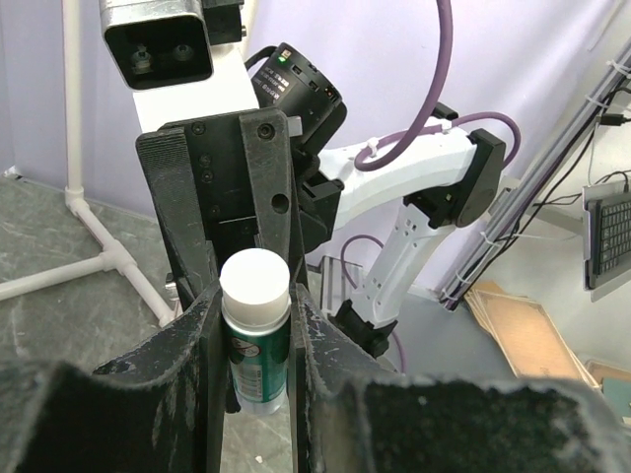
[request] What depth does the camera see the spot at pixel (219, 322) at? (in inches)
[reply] Roughly 4.4in.
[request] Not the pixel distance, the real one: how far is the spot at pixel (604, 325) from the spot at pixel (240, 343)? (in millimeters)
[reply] Roughly 1458mm in a straight line.
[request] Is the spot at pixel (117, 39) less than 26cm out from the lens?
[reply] yes
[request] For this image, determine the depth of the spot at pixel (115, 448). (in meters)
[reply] 0.049m, roughly.
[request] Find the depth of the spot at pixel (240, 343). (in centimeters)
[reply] Close to 11.6cm.
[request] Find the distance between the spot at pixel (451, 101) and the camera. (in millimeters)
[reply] That's 804mm.
